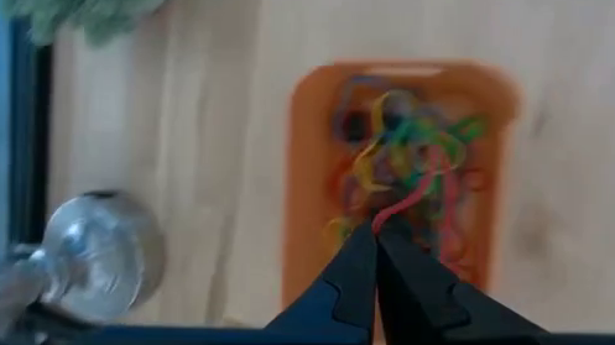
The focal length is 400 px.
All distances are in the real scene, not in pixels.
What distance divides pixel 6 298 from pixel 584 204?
1.412 ft

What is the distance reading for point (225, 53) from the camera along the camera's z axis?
367 millimetres

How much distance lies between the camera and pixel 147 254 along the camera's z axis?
39.5 centimetres

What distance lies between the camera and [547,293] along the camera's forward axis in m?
0.293

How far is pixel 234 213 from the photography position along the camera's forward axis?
378 mm

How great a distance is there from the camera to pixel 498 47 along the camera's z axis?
11.43 inches

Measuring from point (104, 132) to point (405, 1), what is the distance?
321 millimetres

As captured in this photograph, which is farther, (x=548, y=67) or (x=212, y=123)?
(x=212, y=123)

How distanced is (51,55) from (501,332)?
508 millimetres

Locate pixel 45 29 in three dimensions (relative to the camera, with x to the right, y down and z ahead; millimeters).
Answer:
(-202, -111, 316)

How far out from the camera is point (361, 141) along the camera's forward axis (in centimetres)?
32.1

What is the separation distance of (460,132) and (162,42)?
286 mm

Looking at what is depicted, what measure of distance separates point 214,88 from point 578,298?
1.133 ft

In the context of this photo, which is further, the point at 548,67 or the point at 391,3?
the point at 391,3

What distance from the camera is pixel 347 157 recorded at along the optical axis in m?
0.329

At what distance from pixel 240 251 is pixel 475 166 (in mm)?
221

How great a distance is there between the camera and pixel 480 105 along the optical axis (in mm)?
280

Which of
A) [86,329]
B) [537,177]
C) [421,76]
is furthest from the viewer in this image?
[86,329]

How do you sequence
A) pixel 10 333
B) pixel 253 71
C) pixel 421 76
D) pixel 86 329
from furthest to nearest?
pixel 10 333
pixel 86 329
pixel 253 71
pixel 421 76

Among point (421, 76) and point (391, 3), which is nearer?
point (421, 76)

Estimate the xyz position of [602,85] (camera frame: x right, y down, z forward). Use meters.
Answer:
(0.207, -0.061, 0.270)

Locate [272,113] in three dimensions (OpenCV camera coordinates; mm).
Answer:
(-30, -52, 356)

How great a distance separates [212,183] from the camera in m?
0.384
